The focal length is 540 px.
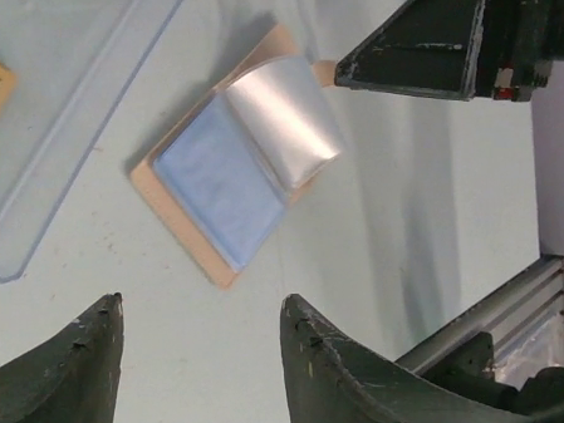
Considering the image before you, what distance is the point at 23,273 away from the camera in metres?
0.266

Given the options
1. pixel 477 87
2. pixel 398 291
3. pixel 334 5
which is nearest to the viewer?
pixel 477 87

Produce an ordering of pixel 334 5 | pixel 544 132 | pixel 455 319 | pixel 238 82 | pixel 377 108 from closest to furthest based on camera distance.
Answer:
pixel 238 82
pixel 334 5
pixel 377 108
pixel 455 319
pixel 544 132

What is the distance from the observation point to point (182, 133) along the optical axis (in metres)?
0.325

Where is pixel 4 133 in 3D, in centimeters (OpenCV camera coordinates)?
(-14.0, -4.0, 25.8)

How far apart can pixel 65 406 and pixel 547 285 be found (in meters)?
0.740

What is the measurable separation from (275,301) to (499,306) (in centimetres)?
34.9

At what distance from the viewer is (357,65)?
1.031 feet

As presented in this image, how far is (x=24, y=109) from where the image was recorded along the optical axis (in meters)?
0.264

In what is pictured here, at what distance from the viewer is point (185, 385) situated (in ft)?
1.121

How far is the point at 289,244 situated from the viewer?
15.96 inches

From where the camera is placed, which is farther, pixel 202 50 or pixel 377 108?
pixel 377 108

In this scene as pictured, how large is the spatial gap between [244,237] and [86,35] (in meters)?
0.159

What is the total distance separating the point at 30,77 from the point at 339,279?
0.281 m

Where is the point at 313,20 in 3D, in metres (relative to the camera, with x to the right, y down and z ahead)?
(0.021, -0.141, 0.415)

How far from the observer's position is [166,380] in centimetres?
33.1

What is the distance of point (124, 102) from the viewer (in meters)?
0.305

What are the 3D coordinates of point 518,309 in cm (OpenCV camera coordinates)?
(27.3, 11.6, 66.9)

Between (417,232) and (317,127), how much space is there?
189 mm

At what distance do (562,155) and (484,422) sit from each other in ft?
2.414

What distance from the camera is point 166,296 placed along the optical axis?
1.080 feet

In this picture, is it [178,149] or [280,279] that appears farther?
[280,279]

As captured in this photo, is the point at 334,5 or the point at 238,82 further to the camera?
the point at 334,5
